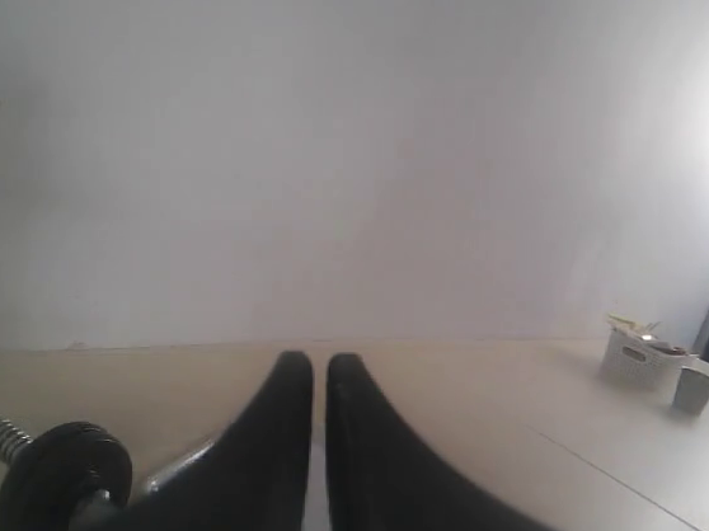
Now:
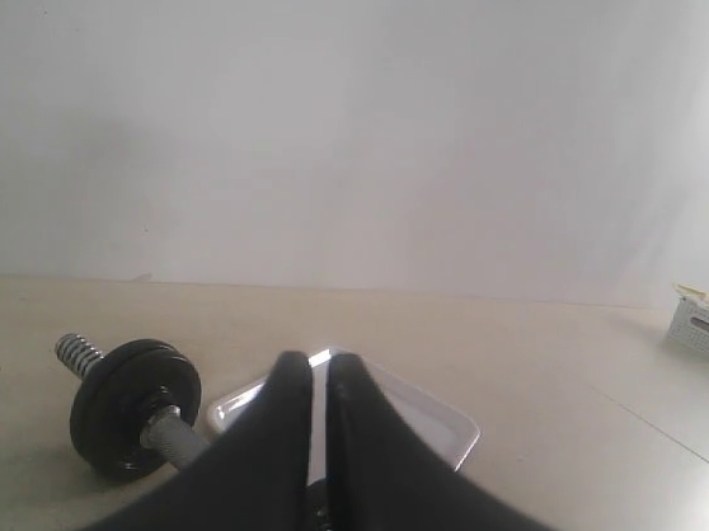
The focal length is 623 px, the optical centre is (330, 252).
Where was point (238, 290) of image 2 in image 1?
[177, 352]
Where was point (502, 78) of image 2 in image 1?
[426, 132]
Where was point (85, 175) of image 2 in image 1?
[13, 249]
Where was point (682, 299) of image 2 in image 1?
[614, 329]
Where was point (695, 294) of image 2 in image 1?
[625, 323]
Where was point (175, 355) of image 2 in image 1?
[105, 437]
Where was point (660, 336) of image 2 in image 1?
[595, 367]
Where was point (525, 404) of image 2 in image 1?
[465, 449]
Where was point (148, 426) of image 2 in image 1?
[76, 511]
